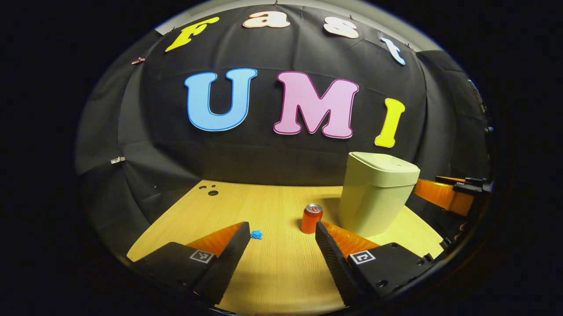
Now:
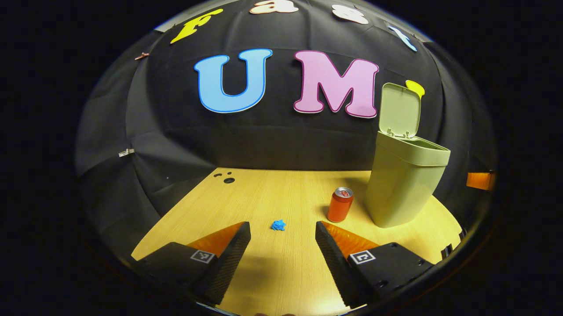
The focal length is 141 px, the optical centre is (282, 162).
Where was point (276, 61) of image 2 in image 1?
[261, 80]
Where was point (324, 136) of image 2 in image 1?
[301, 154]
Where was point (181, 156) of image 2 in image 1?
[169, 168]
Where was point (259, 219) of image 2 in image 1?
hidden
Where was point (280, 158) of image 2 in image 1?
[260, 173]
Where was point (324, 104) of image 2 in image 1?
[302, 126]
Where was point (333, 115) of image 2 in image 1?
[310, 136]
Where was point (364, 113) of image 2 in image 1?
[340, 134]
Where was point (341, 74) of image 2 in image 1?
[320, 96]
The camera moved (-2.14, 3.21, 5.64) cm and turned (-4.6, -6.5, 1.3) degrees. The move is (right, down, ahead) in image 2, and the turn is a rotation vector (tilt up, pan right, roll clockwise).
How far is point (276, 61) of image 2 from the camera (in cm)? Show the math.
Same point in image 1: (261, 80)
Lens distortion: too large to triangulate
Depth by eye ≈ 41.4 cm
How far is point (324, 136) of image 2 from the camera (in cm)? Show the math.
Same point in image 1: (301, 154)
Lens distortion: small
With the camera's turn undone = (301, 154) rotated by (4.6, 6.5, -1.3) degrees = (318, 142)
Shift in x = 318 − 324 = -6 px, too small to triangulate
Depth by eye ≈ 57.2 cm
